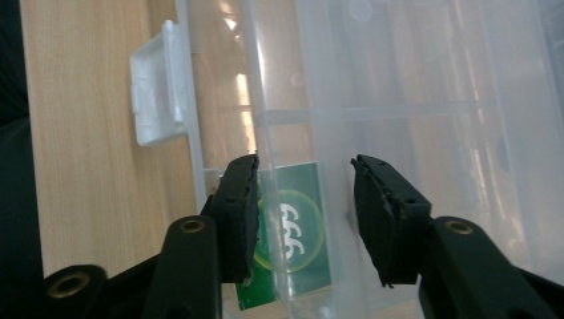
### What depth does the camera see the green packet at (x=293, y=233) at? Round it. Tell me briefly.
About 5 inches.

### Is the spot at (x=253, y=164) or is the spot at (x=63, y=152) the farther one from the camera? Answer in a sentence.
That's the spot at (x=63, y=152).

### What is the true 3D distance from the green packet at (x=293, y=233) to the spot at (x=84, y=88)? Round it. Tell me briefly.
Estimated: 9 inches.

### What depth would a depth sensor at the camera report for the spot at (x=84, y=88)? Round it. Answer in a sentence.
It's roughly 9 inches from the lens.

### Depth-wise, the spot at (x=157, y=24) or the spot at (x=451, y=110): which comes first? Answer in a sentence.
It looks like the spot at (x=451, y=110) is nearer.

